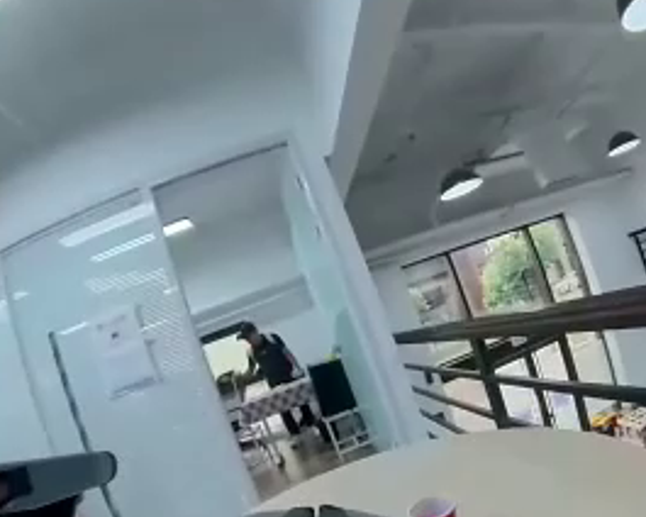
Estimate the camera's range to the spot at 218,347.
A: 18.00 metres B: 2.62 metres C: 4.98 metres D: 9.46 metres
C
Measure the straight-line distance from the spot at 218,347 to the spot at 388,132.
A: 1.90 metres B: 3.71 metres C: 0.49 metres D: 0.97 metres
B
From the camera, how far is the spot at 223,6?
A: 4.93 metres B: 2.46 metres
B
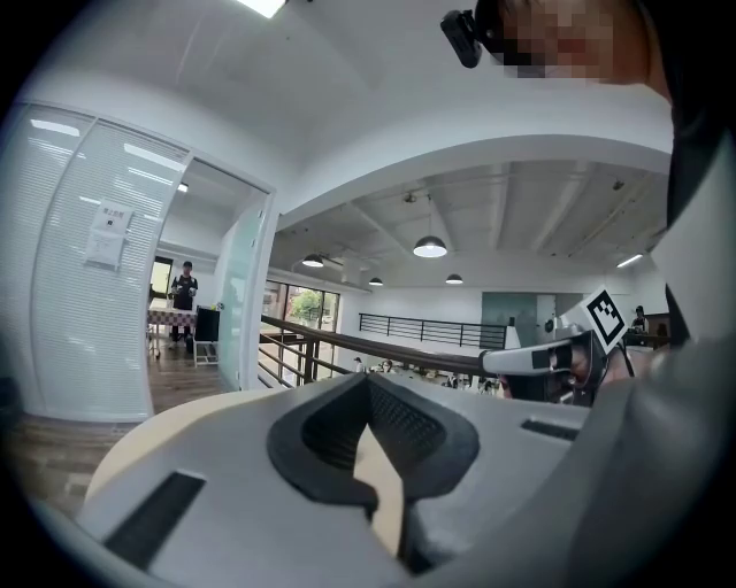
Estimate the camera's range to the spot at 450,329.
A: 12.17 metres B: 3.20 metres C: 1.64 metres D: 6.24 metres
D
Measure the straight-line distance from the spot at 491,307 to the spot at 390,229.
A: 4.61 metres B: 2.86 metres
A
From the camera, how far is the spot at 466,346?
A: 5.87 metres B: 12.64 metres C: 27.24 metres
A
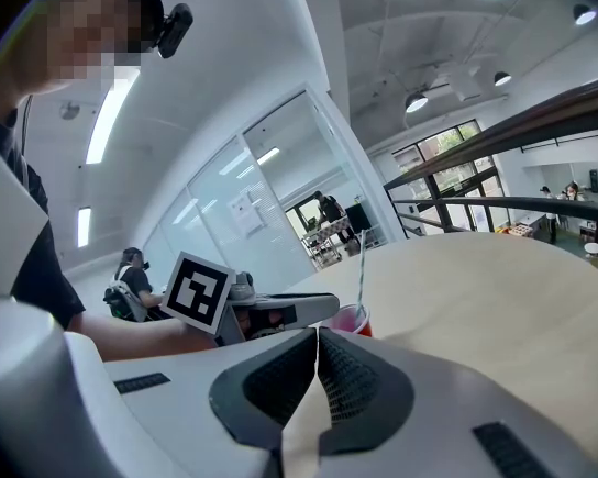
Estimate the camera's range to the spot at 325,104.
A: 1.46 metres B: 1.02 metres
A
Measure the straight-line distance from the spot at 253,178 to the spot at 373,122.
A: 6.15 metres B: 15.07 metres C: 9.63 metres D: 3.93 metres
D
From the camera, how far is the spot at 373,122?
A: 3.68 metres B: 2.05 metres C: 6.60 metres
A
